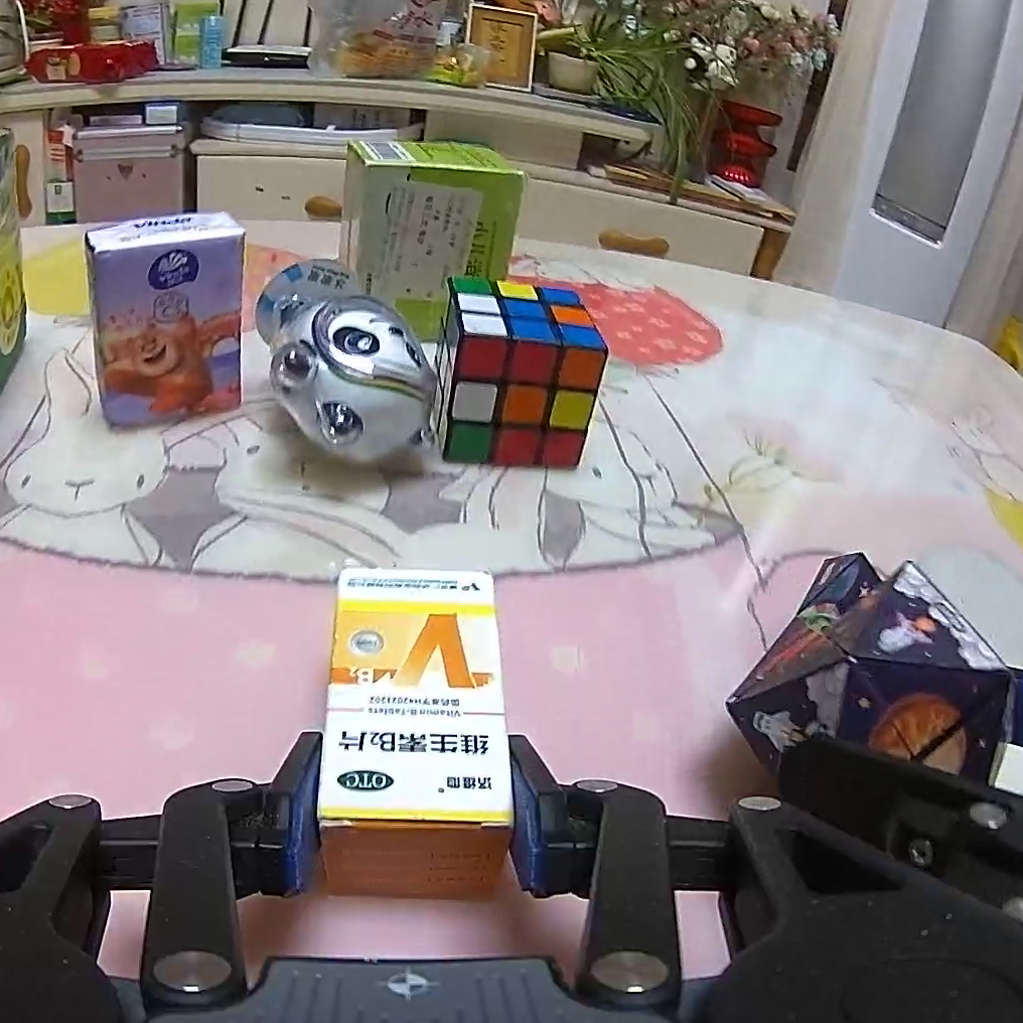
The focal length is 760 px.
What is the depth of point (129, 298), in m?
0.208
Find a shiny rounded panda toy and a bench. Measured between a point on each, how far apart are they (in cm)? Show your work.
Shiny rounded panda toy: pixel (356, 389), depth: about 20.9 cm
Bench: pixel (910, 459), depth: about 32.1 cm
Offset in the image plane: about 26.5 cm
Depth offset = 32.1 - 20.9 = 11.2 cm
Total distance = sqrt(offset in the image plane^2 + depth offset^2) = sqrt(26.5^2 + 11.2^2) = 28.8 cm
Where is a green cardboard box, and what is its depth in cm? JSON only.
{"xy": [432, 228], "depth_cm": 26.8}
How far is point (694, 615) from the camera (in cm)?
21.1
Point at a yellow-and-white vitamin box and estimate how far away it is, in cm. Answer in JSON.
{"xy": [414, 701], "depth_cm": 13.5}
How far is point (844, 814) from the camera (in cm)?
12.4
